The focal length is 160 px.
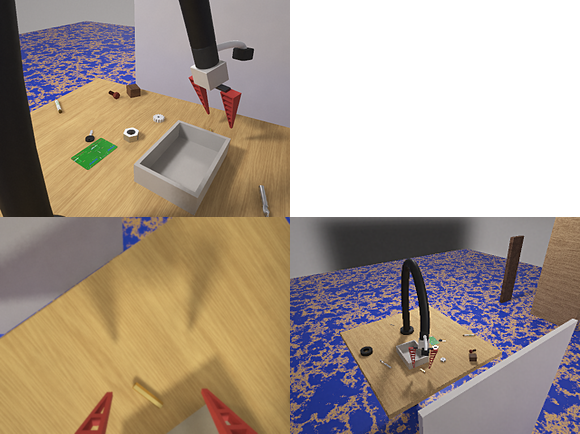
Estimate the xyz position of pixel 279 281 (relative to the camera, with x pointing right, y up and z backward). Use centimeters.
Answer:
(15.4, 5.1, -18.7)

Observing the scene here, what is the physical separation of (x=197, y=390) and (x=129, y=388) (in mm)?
73

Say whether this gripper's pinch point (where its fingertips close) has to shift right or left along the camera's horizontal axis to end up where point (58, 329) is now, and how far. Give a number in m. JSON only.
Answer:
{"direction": "left", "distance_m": 0.094}

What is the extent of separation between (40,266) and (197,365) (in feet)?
1.973

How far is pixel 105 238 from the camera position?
655 mm

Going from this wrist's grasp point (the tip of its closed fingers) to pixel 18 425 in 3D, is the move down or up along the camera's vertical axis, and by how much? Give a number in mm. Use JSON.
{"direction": "down", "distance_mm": 41}

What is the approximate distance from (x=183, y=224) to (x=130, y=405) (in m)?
0.199

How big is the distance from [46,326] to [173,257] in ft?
0.481

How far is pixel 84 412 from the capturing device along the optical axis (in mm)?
160

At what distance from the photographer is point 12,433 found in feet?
0.501

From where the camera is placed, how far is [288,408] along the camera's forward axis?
0.610 ft

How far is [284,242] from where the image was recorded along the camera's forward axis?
7.40 inches

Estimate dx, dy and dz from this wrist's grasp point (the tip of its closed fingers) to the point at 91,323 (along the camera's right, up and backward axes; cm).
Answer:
(-6.3, 5.6, -3.2)

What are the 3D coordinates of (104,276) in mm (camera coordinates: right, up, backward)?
(-40, 49, -164)

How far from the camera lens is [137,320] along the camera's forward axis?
0.167 meters

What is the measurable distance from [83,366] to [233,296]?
17.6 cm

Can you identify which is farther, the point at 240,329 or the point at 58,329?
the point at 240,329

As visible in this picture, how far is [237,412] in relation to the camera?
0.586ft

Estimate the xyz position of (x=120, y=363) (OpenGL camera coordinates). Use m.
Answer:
(-0.025, -0.038, -0.165)

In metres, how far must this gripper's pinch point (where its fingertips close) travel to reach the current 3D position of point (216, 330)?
0.095

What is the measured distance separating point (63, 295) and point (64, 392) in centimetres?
9.4

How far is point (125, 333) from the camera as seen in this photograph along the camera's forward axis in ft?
0.544

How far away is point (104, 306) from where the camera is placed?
0.537 feet
